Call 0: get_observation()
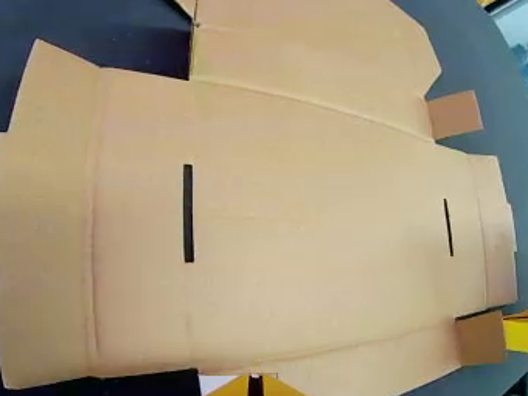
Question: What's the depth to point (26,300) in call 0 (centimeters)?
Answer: 9.1cm

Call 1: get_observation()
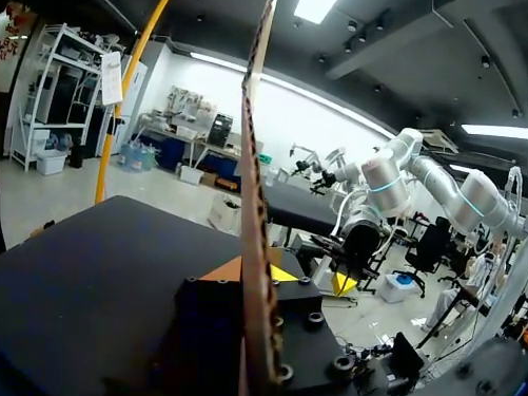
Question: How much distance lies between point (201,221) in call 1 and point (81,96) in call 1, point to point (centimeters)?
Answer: 283.5cm

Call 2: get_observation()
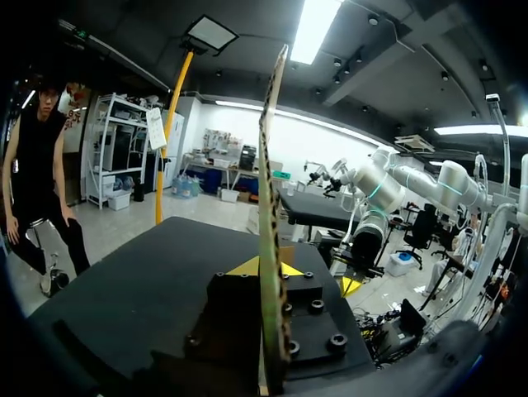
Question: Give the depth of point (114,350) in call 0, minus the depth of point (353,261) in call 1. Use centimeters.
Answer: -29.9cm

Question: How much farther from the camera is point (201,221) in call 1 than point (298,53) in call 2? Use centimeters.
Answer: 103.1cm

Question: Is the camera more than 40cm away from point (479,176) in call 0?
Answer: Nope

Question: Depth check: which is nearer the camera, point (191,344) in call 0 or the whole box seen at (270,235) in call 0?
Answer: Point (191,344) in call 0

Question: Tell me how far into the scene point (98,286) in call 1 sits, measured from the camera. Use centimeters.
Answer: 29.8cm

